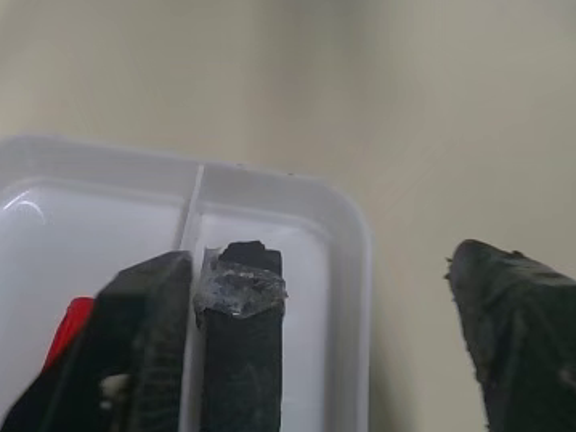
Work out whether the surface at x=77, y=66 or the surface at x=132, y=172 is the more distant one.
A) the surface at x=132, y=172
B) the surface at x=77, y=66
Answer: B
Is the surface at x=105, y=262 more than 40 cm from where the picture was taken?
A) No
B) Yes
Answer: A
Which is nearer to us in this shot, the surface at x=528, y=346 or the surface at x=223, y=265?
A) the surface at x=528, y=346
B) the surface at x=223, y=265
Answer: A
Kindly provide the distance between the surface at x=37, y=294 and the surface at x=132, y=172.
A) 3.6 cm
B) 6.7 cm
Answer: A
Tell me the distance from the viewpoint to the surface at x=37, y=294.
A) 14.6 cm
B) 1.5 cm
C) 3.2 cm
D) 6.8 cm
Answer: A
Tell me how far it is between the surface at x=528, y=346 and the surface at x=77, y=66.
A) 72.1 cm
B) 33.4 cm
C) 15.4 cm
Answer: C
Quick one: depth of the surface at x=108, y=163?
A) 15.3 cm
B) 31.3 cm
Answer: A
